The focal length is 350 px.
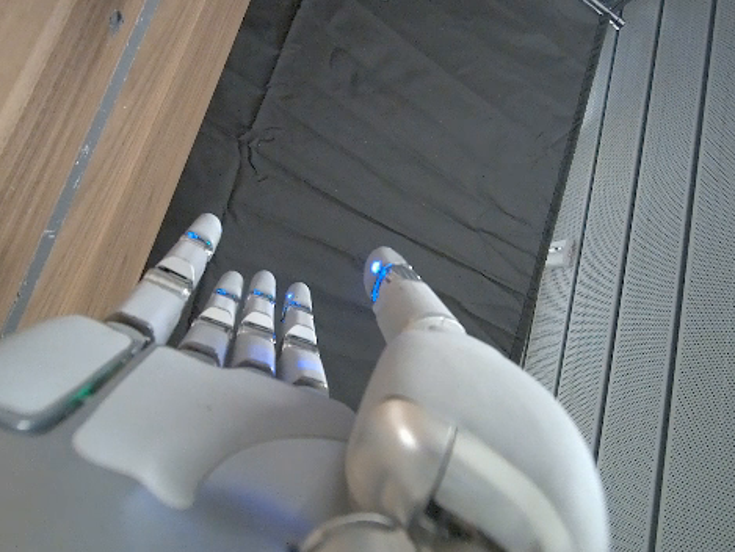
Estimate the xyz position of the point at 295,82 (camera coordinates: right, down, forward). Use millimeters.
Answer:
(-149, -359, 692)

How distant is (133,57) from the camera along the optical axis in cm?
26.0

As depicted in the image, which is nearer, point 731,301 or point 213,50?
point 213,50

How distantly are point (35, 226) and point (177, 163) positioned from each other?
0.924ft

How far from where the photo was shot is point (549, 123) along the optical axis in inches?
39.45

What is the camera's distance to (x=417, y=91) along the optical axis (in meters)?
0.827

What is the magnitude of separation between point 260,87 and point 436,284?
53.6cm

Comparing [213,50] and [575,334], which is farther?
[575,334]

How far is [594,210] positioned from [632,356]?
685mm

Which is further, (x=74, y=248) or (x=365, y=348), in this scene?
(x=365, y=348)

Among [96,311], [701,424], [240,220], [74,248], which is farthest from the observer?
[701,424]

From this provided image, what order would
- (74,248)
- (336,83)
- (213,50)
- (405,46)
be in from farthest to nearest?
(405,46) > (336,83) > (213,50) > (74,248)

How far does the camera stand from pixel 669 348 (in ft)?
4.476

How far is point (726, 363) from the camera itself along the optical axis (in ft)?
4.021

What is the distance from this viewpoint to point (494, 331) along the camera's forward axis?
899 millimetres

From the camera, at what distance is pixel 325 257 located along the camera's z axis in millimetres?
702

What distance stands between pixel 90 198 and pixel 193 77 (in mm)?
227

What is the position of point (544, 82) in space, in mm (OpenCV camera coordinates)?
(452, -467, 999)

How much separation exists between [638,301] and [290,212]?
1.468m

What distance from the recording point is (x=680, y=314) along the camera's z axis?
1.377m

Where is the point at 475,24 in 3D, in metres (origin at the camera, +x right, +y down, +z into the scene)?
(0.252, -0.562, 0.902)

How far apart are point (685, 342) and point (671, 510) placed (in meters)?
0.495

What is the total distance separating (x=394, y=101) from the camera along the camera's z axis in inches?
31.39
